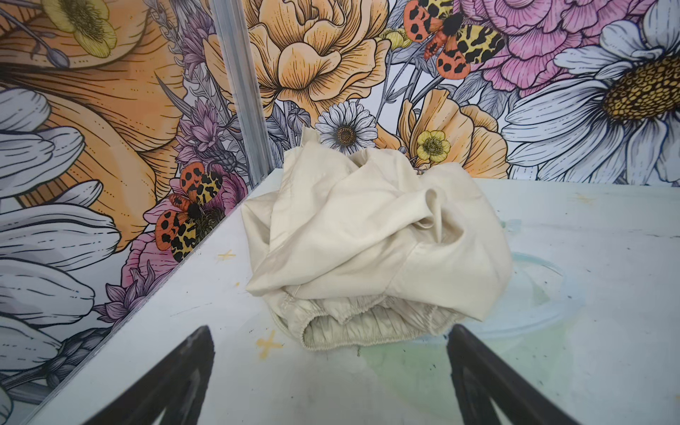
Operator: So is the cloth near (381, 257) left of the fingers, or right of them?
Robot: Confirmed: right.
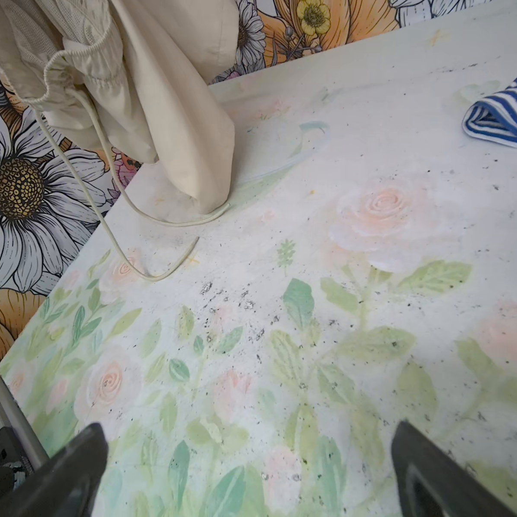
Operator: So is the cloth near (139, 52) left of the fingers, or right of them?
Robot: Confirmed: left.
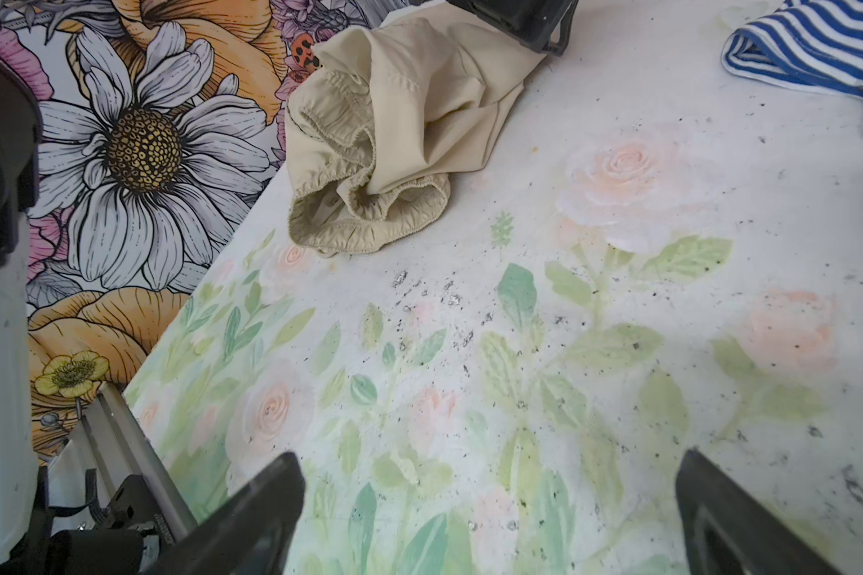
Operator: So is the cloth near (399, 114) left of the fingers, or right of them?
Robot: Confirmed: left.
